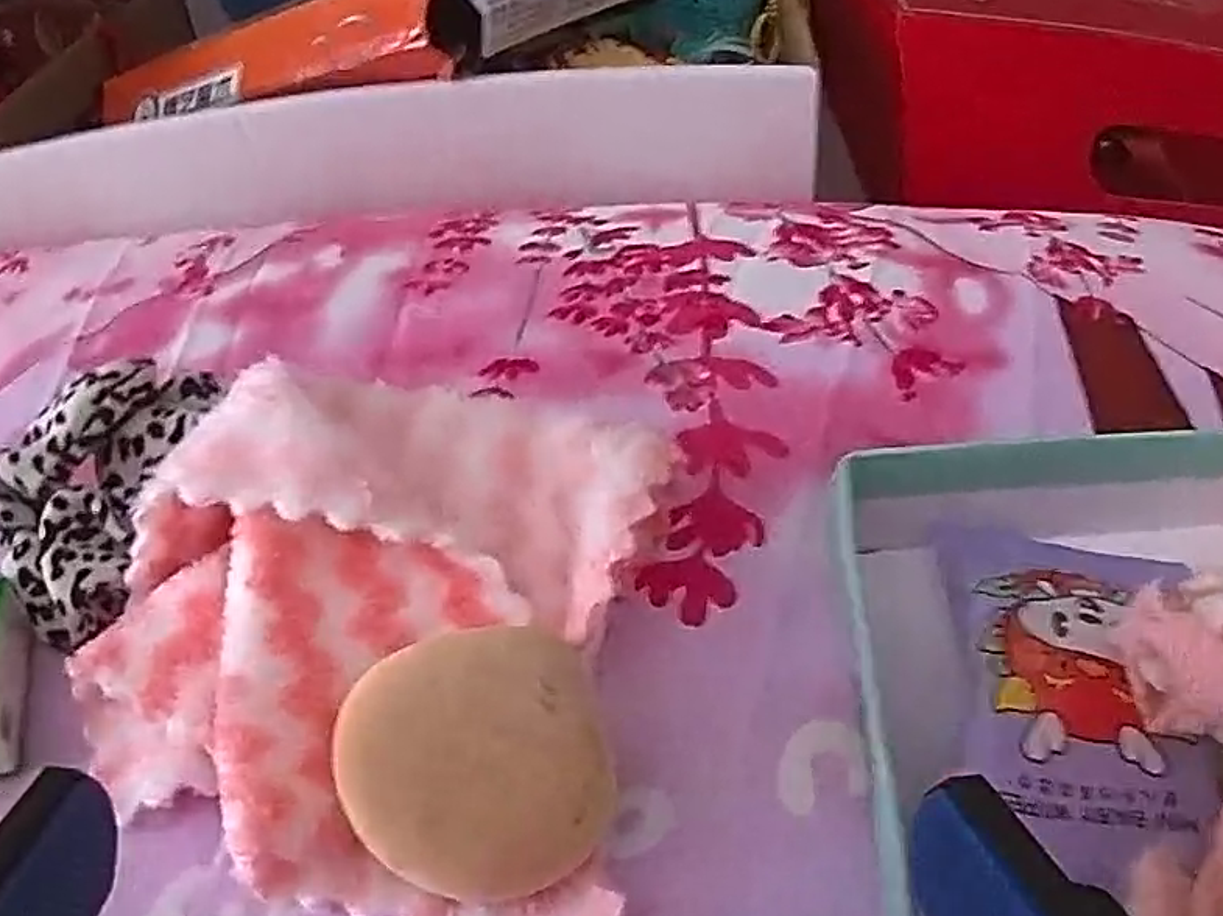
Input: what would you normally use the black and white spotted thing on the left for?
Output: tying up hair
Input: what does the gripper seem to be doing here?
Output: probably sorting small items into a box
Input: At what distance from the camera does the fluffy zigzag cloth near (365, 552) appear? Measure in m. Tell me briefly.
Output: 0.196 m from the camera.
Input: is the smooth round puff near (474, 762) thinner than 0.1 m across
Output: Yep
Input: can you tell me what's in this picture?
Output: a tan round puff sits on a fluffy pink and white cloth on a floral sheet, with a leopard print scrunchie, an open box holding a purple packet, and some other boxes around.
